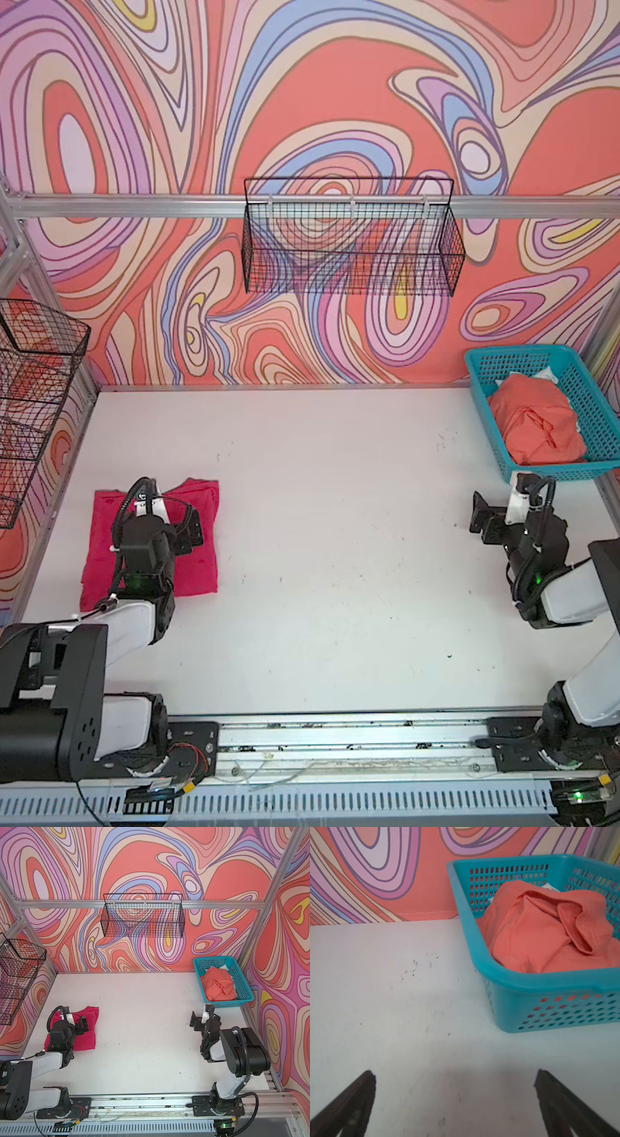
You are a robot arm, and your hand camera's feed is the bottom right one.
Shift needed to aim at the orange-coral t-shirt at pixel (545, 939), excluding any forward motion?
Right by 10.2 cm / up by 3.9 cm.
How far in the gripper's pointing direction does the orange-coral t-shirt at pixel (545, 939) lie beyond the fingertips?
Approx. 12.6 cm.
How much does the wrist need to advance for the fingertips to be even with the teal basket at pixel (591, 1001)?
Approx. 6.0 cm.
